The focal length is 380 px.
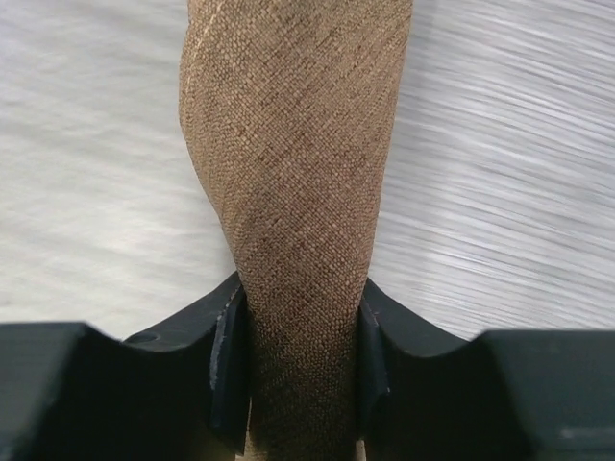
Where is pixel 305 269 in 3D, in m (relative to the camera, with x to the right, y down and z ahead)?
(-0.001, 0.010, 0.097)

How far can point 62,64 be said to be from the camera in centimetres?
13.3

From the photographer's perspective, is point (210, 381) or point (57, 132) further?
point (57, 132)

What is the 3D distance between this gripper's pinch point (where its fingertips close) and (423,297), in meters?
0.050

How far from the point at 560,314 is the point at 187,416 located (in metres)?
0.154

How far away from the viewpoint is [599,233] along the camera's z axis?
0.477 feet

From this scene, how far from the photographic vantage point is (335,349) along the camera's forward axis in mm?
100

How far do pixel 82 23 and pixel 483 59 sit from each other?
0.461ft

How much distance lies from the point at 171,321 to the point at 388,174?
0.302ft

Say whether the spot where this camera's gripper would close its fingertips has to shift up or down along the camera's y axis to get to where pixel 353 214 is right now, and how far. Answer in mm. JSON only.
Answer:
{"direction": "up", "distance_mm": 22}

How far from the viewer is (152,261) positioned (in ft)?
0.493

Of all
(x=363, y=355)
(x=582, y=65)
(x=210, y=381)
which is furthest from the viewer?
(x=582, y=65)

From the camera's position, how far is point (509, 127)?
13.6cm

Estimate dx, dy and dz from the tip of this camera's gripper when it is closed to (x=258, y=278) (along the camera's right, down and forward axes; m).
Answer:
(-0.011, -0.005, -0.049)

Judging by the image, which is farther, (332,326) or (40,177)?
(40,177)

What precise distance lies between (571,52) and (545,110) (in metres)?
0.020

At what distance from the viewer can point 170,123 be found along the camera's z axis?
0.137 metres

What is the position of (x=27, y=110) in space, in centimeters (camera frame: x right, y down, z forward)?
(-10.3, -4.4, 13.7)

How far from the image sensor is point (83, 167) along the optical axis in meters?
0.142

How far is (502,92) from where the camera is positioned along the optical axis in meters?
0.133

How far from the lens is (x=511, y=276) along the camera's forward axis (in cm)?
15.0

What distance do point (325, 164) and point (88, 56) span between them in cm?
10.1

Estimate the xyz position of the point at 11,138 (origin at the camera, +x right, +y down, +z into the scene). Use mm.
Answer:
(-111, -34, 139)

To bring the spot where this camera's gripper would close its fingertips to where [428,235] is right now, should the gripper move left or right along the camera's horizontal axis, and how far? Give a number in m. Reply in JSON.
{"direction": "right", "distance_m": 0.049}

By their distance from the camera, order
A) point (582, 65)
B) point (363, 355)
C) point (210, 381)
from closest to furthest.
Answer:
point (210, 381)
point (363, 355)
point (582, 65)

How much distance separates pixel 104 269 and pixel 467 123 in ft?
0.497

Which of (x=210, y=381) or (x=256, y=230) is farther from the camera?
(x=256, y=230)
